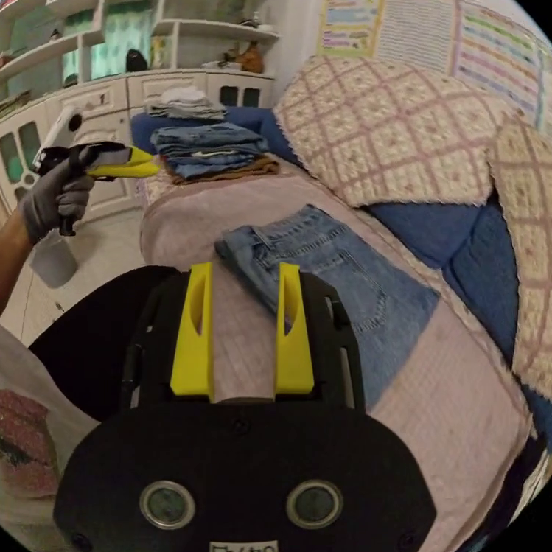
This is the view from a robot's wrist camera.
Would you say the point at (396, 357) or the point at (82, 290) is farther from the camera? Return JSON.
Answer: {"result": "point at (82, 290)"}
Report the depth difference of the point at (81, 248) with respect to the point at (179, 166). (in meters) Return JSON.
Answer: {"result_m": 0.616}
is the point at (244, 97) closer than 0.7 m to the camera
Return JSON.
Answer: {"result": false}
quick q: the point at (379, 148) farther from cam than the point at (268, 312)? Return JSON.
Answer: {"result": true}
